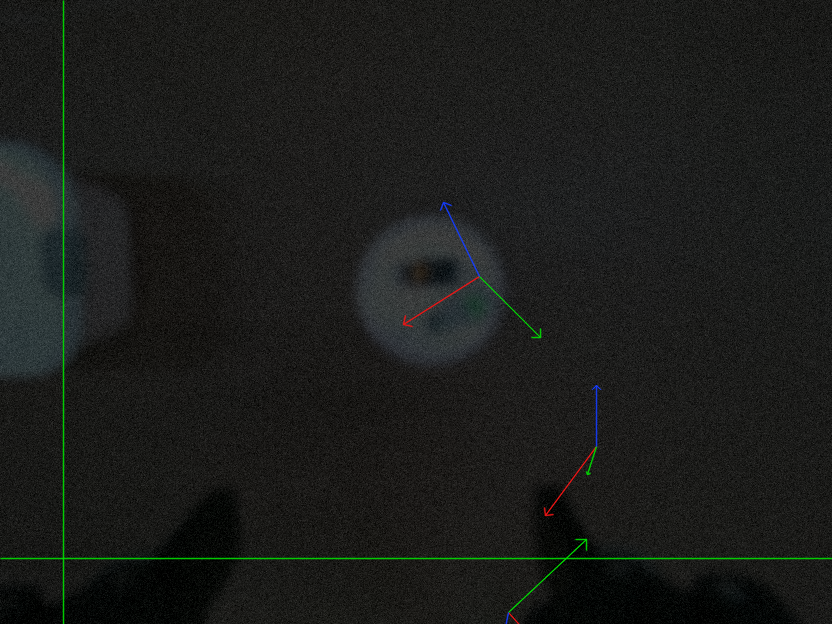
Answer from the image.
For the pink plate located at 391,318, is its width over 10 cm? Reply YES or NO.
YES
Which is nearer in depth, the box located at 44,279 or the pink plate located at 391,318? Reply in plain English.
The box, by the look of it.
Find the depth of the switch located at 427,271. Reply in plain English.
I'd estimate 62.1 cm.
